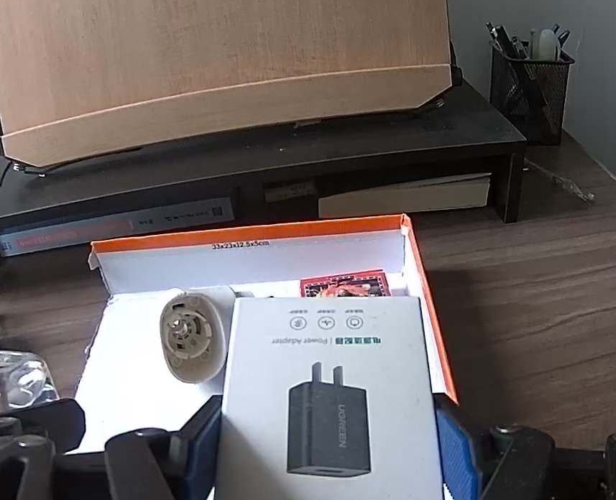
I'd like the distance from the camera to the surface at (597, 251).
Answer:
384 mm.
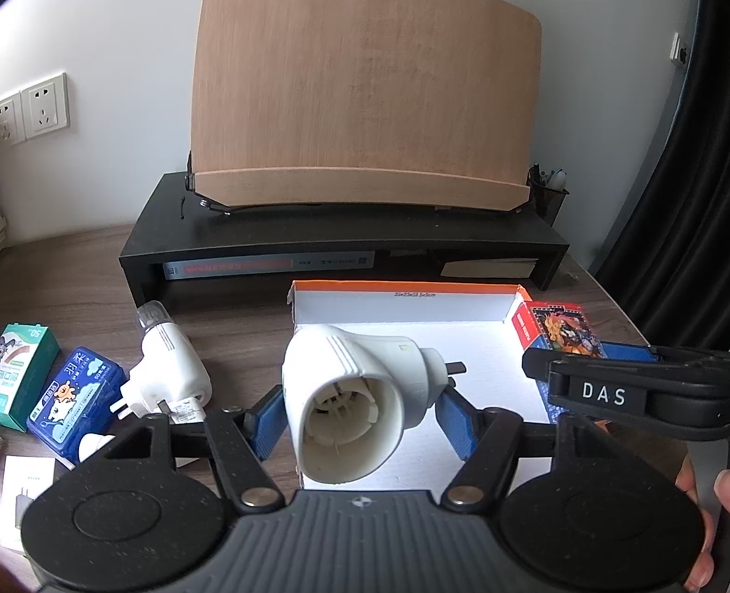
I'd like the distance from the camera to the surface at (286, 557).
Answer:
42 mm.
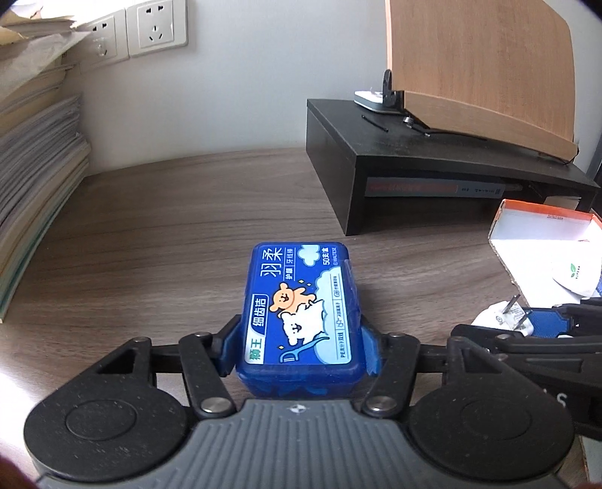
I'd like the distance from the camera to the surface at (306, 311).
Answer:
132 mm.
